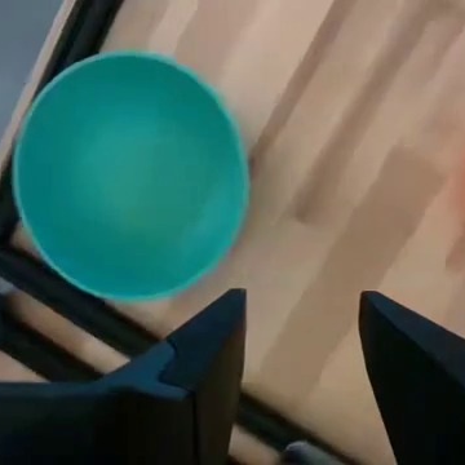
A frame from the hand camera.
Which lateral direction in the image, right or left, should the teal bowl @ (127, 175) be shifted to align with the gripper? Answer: Right.
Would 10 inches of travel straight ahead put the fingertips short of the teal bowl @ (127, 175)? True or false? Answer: False.
